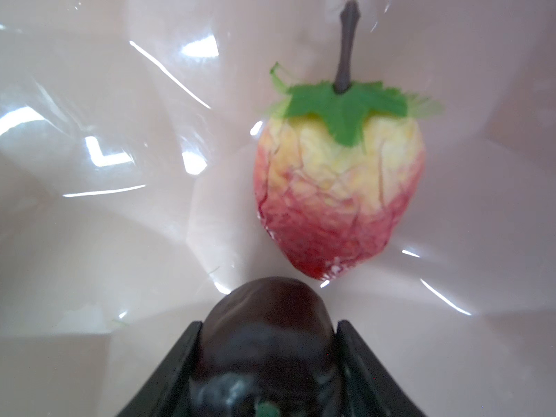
- Depth to the spot at pixel (70,121), please.
[A] 0.08 meters
[B] 0.17 meters
- [A]
- Along the viewing direction, how far away is the spot at pixel (255,343)?
[A] 0.07 meters
[B] 0.15 meters
- [A]
- Between the spot at pixel (307,133) and the spot at pixel (108,404), which is further from where the shot was taken?
[A] the spot at pixel (307,133)
[B] the spot at pixel (108,404)
- [B]
- Where along the depth axis is the spot at pixel (85,23), counting from the camera?
[A] 0.07 meters
[B] 0.13 meters
- [A]
- How much distance lies between the spot at pixel (108,404) and the spot at pixel (340,366), point to point?
[A] 0.04 meters
[B] 0.17 meters
[C] 0.11 meters
[D] 0.07 meters
- [C]
